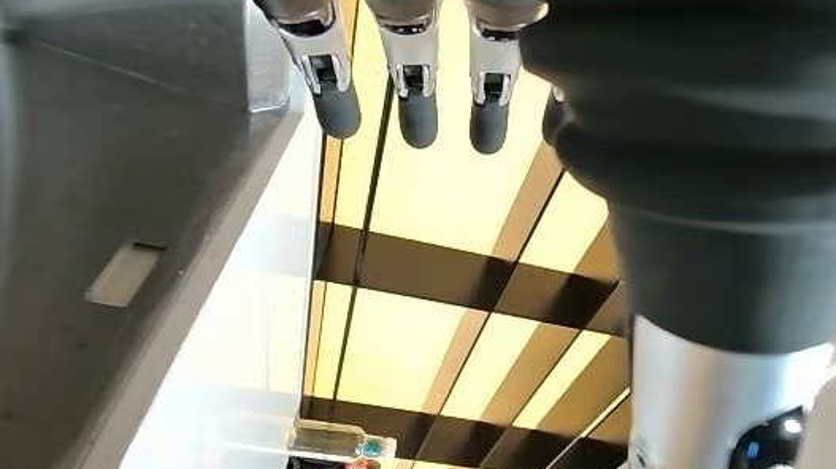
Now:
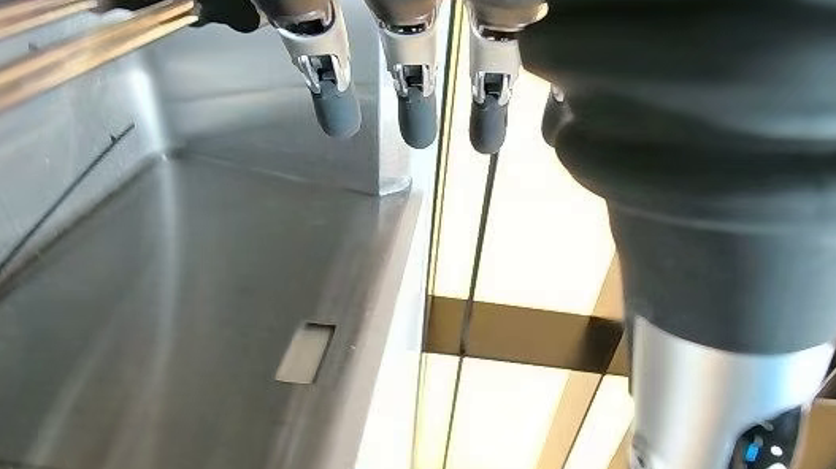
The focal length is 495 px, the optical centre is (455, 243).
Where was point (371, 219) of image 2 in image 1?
[234, 137]
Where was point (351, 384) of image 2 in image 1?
[170, 309]
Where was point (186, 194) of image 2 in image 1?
[17, 85]
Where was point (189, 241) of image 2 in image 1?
[10, 140]
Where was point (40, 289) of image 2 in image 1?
out of view
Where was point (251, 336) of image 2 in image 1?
[65, 252]
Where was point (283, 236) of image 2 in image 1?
[125, 145]
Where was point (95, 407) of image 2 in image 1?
out of view
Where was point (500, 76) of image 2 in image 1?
on the gripper
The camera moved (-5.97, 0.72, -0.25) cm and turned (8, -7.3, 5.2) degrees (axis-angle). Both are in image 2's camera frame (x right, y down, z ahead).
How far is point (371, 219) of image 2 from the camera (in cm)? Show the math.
In image 1: (234, 137)
Lens distortion: small
With the camera's turn undone = (234, 137) rotated by (-8, 7.3, -5.2) degrees = (304, 227)
Disparity in x = 304 - 371 = -67 px
Pixels from centre = 304 - 455 = -151 px
Depth = (focal length * move right - pixels from centre * move ahead) / disparity = (495 * (-5.97) - (-151) * (-0.25)) / (-67) = (-2955.15 - 37.75) / (-67) = -2992.9 / (-67) = 44.7 cm
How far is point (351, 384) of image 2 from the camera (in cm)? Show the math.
In image 1: (170, 309)
Lens distortion: small
With the camera's turn undone = (170, 309) rotated by (-8, 7.3, -5.2) degrees = (251, 397)
Disparity in x = 251 - 351 = -100 px
Pixels from centre = 251 - 455 = -204 px
Depth = (focal length * move right - pixels from centre * move ahead) / disparity = (495 * (-5.97) - (-204) * (-0.25)) / (-100) = (-2955.15 - 51) / (-100) = -3006.15 / (-100) = 30.1 cm
